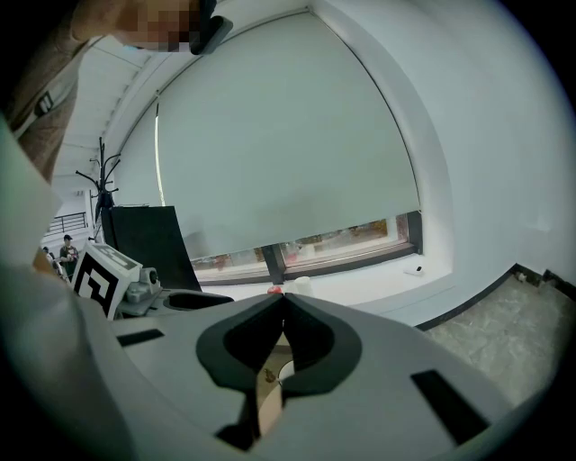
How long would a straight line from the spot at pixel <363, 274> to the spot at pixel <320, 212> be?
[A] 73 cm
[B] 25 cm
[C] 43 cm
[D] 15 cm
C
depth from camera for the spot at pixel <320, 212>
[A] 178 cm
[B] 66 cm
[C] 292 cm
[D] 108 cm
B
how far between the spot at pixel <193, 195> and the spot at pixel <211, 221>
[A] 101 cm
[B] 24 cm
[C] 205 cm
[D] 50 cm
B
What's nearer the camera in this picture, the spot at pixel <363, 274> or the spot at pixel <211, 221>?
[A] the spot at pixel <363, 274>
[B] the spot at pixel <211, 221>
A
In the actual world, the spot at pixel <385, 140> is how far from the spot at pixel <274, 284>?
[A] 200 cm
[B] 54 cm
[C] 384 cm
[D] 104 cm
D
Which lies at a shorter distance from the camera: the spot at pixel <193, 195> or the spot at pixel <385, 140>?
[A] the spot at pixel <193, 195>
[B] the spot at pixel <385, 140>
B
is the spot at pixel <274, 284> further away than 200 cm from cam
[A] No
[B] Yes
A
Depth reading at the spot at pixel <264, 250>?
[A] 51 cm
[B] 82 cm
B
